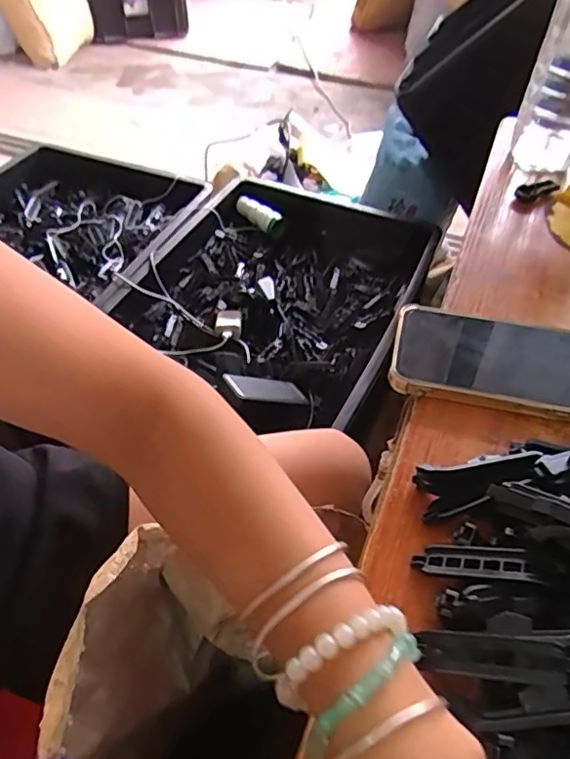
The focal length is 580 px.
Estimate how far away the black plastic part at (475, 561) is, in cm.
29.5
